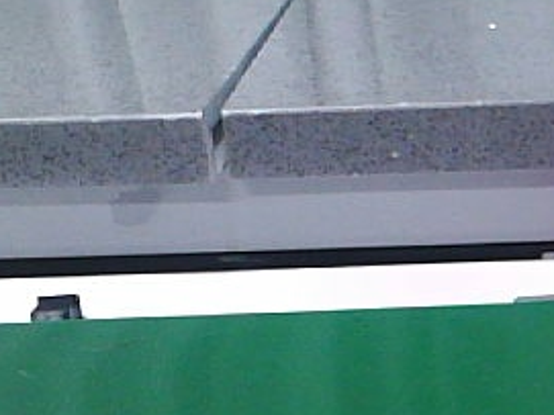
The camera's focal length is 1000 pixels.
The depth of the spot at column 324, row 201 is 55.6 centimeters.
The spot at column 168, row 279 has a depth from the camera of 58.0 centimeters.
The range from the camera to the spot at column 174, row 97 is 56.5 centimeters.
